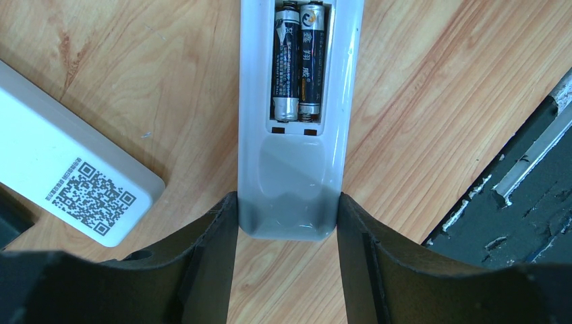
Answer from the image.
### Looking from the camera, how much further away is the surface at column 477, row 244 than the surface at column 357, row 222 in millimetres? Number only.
66

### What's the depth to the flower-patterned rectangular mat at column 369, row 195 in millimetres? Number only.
not visible

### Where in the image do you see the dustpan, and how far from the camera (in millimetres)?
not in frame

